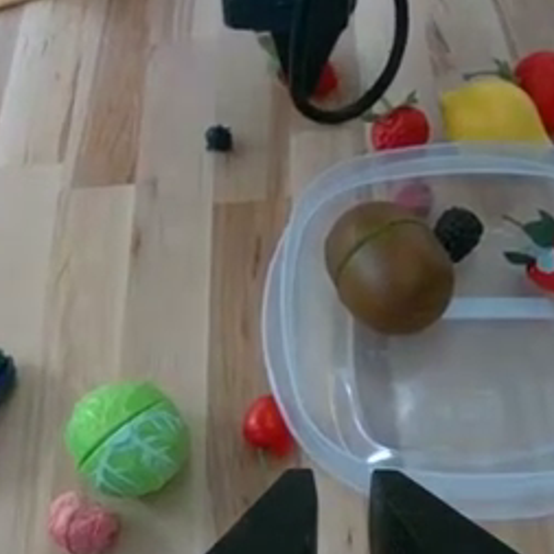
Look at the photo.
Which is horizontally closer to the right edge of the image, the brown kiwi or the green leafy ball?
The brown kiwi
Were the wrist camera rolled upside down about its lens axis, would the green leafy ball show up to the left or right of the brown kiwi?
Right
